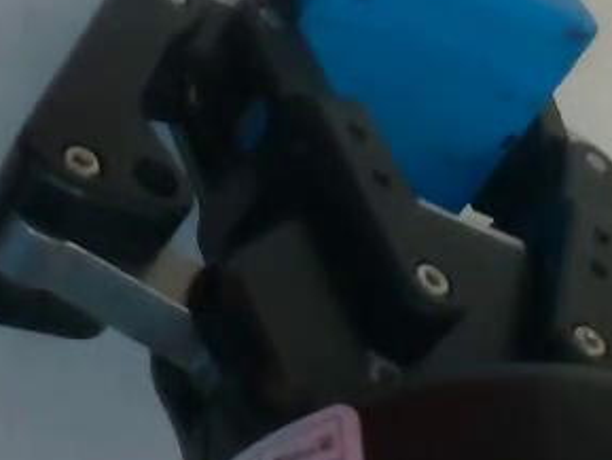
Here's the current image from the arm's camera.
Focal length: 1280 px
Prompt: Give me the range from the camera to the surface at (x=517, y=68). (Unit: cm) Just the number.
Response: 22.0

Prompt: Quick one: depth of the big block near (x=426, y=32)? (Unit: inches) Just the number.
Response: 8.4

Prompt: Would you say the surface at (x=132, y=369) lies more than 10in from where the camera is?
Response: yes

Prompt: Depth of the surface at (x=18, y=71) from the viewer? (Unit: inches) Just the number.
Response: 11.3

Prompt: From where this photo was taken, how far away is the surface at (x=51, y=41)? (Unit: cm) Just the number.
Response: 28.4

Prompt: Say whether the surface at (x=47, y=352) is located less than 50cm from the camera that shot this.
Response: yes

